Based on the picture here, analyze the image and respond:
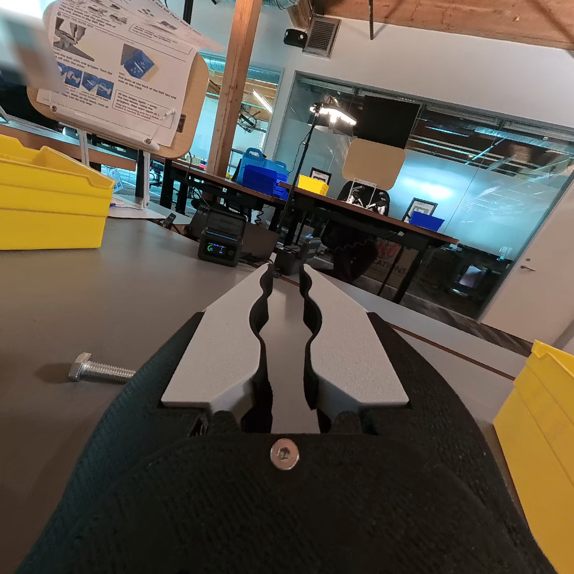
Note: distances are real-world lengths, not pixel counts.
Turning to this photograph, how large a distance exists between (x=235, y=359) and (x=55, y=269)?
12.87 inches

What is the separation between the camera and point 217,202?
2746 mm

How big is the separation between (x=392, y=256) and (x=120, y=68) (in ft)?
12.448

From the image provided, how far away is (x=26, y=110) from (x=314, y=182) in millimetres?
1568

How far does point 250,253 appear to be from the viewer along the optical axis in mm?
583

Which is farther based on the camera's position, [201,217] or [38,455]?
[201,217]

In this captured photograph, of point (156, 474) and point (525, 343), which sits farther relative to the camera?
point (525, 343)

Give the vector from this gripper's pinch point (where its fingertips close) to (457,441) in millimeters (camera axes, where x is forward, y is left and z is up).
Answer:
(-98, -40, -49)

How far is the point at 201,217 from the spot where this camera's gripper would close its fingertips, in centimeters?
58.9

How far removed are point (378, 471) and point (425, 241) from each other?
173.7cm

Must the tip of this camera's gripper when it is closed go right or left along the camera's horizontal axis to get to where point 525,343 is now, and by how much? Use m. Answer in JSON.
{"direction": "right", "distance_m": 3.197}

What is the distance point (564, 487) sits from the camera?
0.510 ft

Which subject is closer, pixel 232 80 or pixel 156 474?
pixel 156 474

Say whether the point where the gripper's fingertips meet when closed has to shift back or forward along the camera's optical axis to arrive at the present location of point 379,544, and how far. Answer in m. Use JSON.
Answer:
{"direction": "back", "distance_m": 0.114}

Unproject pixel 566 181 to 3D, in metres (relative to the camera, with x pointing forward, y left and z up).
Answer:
(2.845, -3.296, 1.248)

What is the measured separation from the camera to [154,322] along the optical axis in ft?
0.816

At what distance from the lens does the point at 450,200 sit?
3.276m

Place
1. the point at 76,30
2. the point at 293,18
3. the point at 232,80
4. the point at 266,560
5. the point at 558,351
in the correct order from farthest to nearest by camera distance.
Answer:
the point at 293,18 > the point at 232,80 > the point at 76,30 > the point at 558,351 > the point at 266,560

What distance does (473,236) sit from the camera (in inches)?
129.43

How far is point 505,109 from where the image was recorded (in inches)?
110.69

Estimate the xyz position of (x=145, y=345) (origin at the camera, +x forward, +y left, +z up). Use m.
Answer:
(0.216, 0.127, -0.052)

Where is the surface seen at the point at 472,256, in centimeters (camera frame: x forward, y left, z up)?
(336.4, -258.7, 43.2)

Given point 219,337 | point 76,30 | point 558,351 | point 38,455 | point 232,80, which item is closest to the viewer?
point 219,337

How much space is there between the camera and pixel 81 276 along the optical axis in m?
0.282

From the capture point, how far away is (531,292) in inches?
124.92

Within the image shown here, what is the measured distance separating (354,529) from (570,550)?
210 mm

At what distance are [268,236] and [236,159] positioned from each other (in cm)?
446.8
